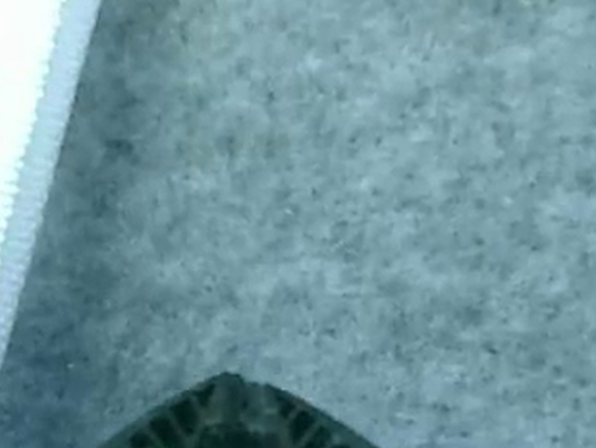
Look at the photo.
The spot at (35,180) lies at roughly 12.3cm from the camera.
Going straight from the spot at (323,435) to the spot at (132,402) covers 4.0cm.
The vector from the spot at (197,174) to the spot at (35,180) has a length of 3.0cm.
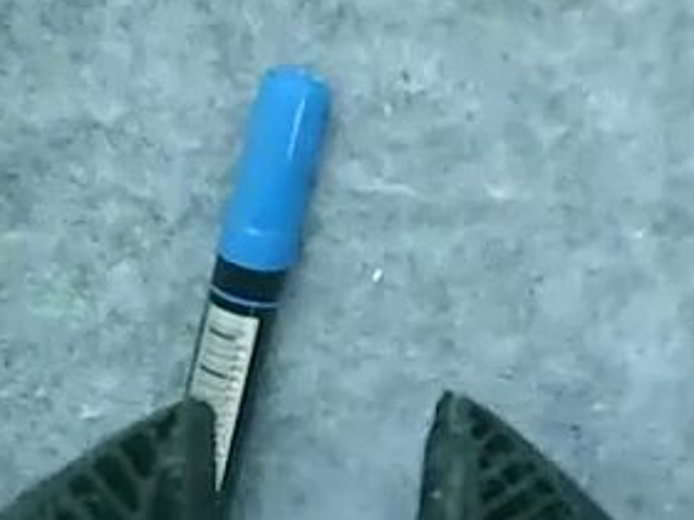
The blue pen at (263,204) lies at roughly 14.6cm from the camera.
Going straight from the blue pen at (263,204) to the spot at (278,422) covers 3.5cm.
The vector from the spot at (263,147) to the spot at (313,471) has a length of 5.0cm.
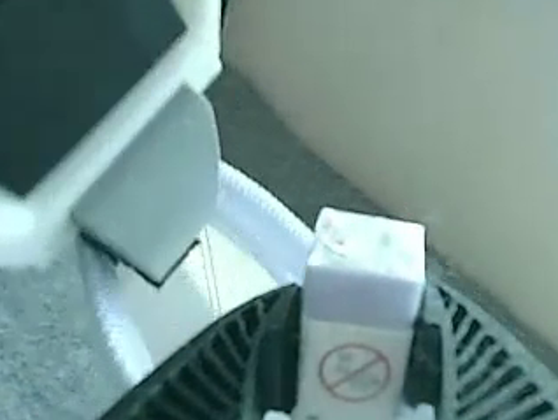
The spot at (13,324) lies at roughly 40.7cm from the camera.
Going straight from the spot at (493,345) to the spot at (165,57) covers 5.9cm.
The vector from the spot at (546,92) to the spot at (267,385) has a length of 43.5cm.
